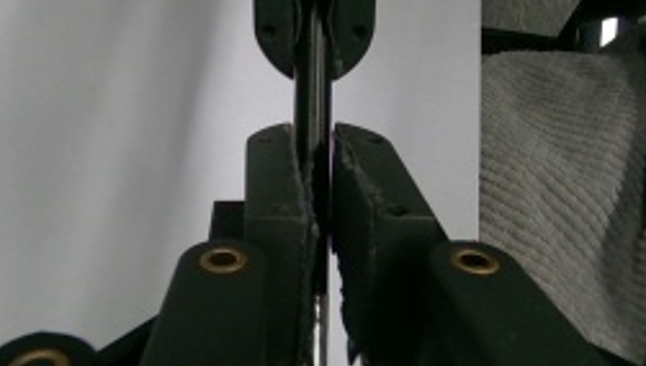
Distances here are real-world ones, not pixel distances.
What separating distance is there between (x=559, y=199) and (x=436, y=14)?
5.01 inches

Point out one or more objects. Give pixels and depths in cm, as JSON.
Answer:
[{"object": "rod", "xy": [312, 86], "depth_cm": 9.6}]

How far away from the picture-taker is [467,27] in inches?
9.53

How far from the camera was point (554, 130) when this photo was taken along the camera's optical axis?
326mm

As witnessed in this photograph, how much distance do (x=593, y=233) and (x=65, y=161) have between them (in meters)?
0.262

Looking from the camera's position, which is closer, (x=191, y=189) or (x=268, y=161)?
(x=268, y=161)

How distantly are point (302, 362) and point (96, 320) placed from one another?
0.127 m

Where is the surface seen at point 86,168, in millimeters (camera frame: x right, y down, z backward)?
(-88, -5, -200)

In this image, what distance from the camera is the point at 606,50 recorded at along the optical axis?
370 millimetres

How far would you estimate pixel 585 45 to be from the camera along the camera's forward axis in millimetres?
430

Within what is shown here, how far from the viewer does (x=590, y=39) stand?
0.431 metres

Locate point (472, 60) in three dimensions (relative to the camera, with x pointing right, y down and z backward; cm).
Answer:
(6.2, -5.2, -23.9)

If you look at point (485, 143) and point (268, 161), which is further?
point (485, 143)

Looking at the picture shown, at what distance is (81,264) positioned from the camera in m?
0.192

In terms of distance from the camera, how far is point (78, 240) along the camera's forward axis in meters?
0.193

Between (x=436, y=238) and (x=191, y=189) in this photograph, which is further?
(x=191, y=189)

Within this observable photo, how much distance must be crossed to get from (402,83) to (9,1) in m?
0.164

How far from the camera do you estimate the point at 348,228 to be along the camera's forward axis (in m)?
0.086
